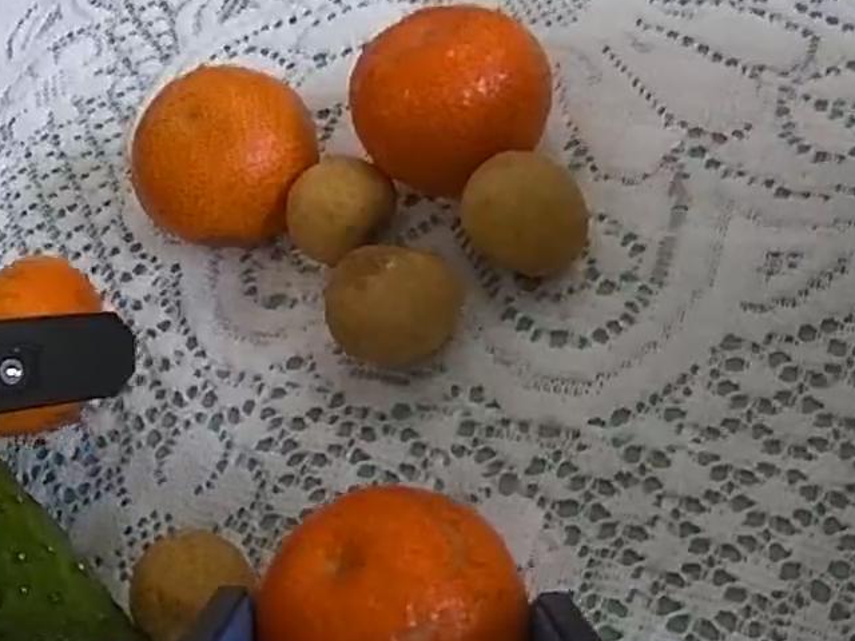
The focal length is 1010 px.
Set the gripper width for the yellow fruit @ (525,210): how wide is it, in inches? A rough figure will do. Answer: 1 inch
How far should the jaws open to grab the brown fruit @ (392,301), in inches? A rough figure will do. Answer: 1 inch
